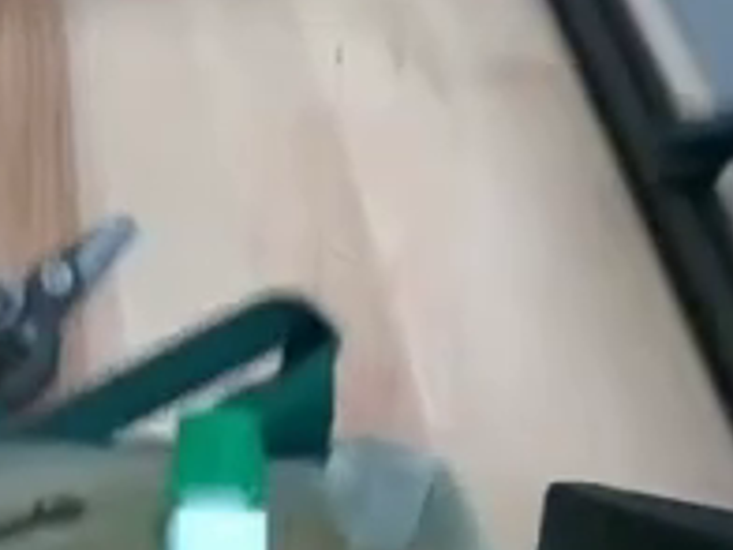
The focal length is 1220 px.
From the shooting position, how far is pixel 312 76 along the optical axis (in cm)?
46.5

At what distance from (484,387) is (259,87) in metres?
0.142

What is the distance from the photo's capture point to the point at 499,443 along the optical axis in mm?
387

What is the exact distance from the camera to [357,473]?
221 millimetres

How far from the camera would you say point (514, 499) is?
37.7cm

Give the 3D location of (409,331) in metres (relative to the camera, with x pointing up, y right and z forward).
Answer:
(-0.019, 0.012, 0.406)

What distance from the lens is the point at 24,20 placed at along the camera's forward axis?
18.07 inches

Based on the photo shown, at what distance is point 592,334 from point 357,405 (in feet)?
0.275

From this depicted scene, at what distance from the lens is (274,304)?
236 mm

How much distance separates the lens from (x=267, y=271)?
1.347ft

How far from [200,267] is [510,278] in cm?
10.4

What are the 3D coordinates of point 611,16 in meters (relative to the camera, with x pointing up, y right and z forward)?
(0.096, 0.088, 0.487)

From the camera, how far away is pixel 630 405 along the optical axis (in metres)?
0.404

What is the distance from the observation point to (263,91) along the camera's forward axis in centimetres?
45.7

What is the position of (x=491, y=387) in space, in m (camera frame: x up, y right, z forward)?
(-0.036, 0.037, 0.399)
